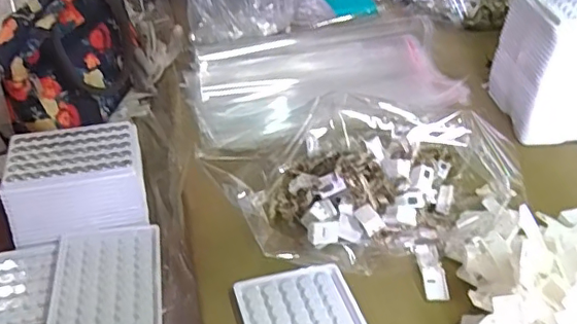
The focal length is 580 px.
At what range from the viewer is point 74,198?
556mm

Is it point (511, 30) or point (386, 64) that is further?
point (386, 64)

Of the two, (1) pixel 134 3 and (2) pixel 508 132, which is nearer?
(2) pixel 508 132

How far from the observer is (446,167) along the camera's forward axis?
619 millimetres

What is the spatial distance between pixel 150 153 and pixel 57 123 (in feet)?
0.361

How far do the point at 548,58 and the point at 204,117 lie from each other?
1.300ft

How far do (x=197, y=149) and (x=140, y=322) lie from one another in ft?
0.700

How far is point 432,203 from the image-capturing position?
569 mm

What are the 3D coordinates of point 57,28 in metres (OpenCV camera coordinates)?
(-0.259, -0.150, 0.638)

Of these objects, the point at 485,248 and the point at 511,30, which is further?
the point at 511,30

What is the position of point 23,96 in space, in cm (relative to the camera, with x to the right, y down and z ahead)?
(-27.9, -7.0, 60.1)

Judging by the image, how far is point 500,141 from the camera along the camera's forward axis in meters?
0.519

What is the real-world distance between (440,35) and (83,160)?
596 millimetres

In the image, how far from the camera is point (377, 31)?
0.832 m

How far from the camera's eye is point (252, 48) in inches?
30.24

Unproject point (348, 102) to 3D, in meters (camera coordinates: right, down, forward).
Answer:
(0.078, -0.078, 0.752)

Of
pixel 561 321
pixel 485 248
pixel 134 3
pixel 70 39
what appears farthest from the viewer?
pixel 134 3

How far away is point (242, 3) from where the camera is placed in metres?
0.879

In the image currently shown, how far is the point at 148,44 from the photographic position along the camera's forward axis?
797 mm

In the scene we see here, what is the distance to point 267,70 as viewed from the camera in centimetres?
76.2

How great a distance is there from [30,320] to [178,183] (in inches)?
7.59

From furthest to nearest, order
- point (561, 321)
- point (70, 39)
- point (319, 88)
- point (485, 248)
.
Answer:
1. point (319, 88)
2. point (70, 39)
3. point (485, 248)
4. point (561, 321)

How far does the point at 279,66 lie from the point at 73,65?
0.861ft
